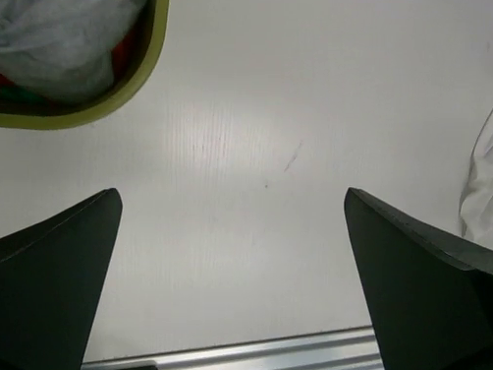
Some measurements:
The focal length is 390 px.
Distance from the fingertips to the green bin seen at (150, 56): 14.8 cm.
